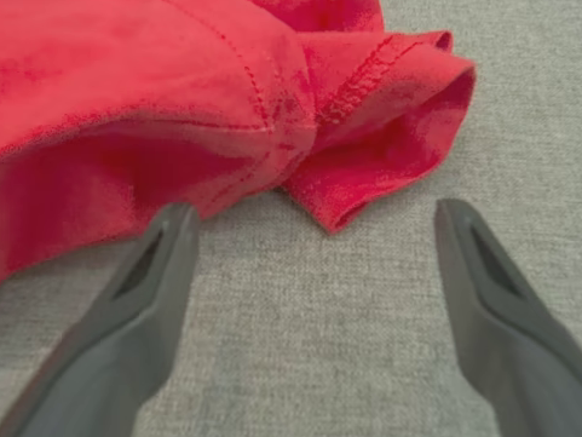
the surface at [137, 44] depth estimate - 125 mm
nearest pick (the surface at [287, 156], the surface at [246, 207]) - the surface at [287, 156]
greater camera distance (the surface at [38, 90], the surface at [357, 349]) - the surface at [357, 349]
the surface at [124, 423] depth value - 78 mm
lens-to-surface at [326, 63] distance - 140 mm
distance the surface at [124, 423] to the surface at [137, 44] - 80 mm
